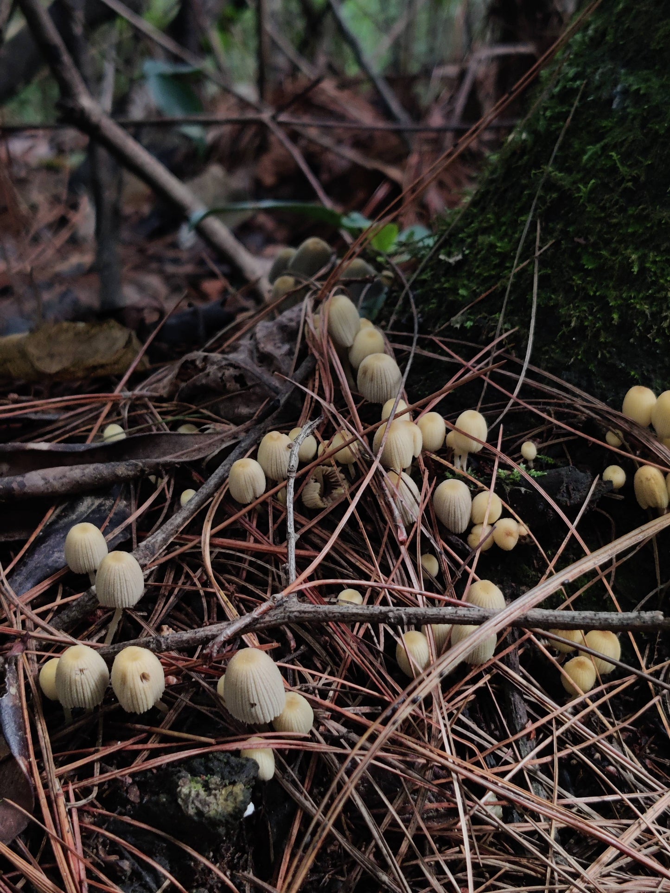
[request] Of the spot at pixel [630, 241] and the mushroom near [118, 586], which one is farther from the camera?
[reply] The spot at pixel [630, 241]
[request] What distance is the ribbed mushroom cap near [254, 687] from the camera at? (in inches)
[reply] 7.0 inches
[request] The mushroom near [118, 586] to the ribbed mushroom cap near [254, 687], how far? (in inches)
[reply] 1.7 inches
